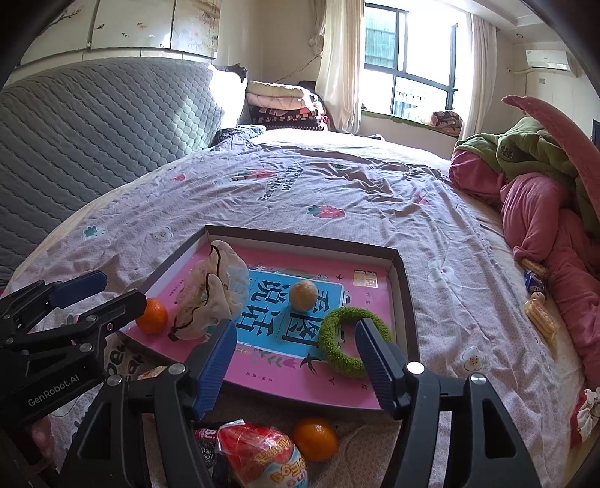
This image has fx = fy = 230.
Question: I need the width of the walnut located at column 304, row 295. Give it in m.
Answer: Somewhere near 0.031 m.

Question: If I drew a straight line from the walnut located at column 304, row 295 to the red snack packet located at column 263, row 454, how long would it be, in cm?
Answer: Close to 15.8 cm.

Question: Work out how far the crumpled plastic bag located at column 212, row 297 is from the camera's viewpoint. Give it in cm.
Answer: 20.3 cm from the camera.

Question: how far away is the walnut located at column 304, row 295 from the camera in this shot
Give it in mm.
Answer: Approximately 235 mm.

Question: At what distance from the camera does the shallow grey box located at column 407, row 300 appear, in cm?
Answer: The shallow grey box located at column 407, row 300 sits about 23.0 cm away.

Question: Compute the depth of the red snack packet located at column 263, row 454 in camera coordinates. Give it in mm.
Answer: That's 100 mm.

